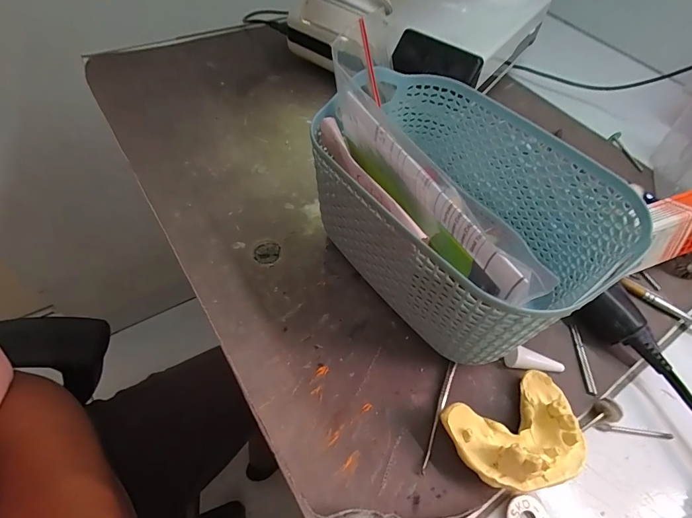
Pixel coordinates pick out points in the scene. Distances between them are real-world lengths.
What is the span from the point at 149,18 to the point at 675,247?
0.485 m

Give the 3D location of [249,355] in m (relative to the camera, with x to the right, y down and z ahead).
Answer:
(-0.056, 0.056, 0.215)

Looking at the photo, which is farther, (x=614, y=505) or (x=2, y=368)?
(x=2, y=368)

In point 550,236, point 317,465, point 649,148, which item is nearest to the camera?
point 317,465

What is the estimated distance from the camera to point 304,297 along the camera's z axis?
24.0 centimetres

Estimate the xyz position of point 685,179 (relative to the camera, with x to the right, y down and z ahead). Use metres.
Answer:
(0.262, -0.062, 0.288)

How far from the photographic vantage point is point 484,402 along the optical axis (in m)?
0.212

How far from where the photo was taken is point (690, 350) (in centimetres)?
24.5

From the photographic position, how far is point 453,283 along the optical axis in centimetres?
15.9

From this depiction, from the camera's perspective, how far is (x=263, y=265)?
25.2 centimetres

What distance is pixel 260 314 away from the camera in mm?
231

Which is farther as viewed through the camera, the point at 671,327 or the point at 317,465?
the point at 671,327

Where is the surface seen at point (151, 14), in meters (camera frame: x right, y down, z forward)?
(-0.181, -0.227, 0.346)

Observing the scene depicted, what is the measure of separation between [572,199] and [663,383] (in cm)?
13.0

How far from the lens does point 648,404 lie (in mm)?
221

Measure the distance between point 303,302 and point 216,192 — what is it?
120 mm

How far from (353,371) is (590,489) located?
13.6 cm

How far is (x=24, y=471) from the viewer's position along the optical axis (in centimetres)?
23.9

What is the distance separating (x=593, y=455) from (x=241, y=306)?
0.217 m

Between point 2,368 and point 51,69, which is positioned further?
point 51,69

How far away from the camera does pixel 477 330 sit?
0.169 meters

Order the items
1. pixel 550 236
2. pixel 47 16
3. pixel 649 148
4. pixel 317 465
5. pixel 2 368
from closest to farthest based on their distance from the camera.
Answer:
pixel 317 465
pixel 550 236
pixel 2 368
pixel 649 148
pixel 47 16

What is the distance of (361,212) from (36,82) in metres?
0.565
